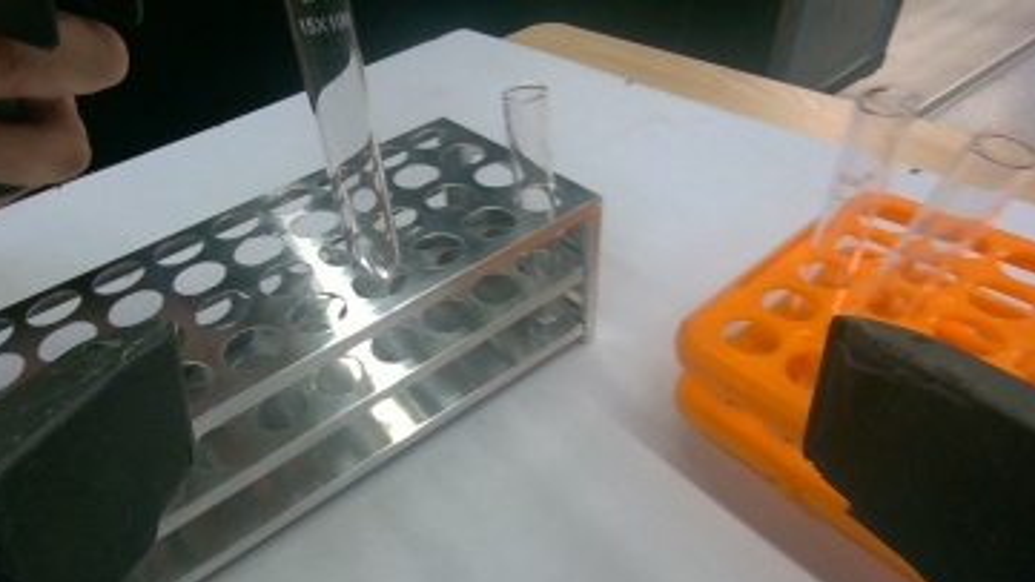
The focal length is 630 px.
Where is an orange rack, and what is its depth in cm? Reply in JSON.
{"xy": [749, 339], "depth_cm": 20.7}
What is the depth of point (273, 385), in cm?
18.4
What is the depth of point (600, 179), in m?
0.370
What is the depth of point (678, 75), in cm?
49.6
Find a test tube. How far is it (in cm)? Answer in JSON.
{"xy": [996, 164], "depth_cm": 14.5}
